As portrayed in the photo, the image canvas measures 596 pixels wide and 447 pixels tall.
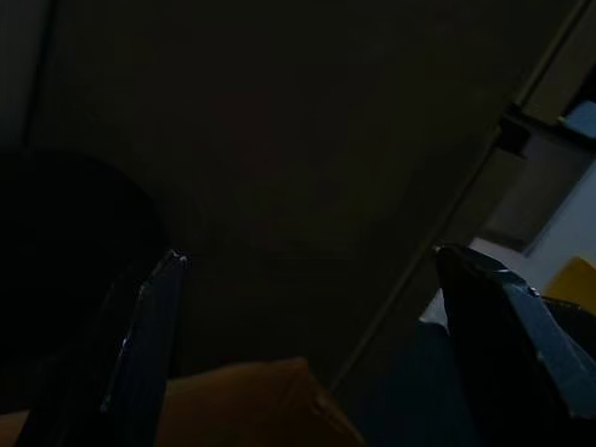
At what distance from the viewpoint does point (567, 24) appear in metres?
0.55

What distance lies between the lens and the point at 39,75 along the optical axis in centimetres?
52.2

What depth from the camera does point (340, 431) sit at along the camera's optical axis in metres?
0.60

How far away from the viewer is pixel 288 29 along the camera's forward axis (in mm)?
519

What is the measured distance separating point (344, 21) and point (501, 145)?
24.3 cm

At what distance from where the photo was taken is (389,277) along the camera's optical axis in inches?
26.54

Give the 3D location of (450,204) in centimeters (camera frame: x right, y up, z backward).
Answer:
(19.1, 2.4, -63.0)

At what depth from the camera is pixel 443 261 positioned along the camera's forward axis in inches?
4.22

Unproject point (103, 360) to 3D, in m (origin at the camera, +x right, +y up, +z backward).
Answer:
(-0.027, -0.019, -0.069)

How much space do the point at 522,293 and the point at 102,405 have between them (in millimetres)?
66

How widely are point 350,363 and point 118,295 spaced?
692 mm

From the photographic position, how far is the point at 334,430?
60.7 cm

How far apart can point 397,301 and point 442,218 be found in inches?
5.31

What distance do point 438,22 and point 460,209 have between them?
22.9 centimetres

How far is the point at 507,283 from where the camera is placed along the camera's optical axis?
0.09 metres

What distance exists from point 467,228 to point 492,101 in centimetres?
16.4

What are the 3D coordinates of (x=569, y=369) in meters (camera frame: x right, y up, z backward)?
(0.037, -0.020, -0.071)

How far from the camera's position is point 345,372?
74.3cm
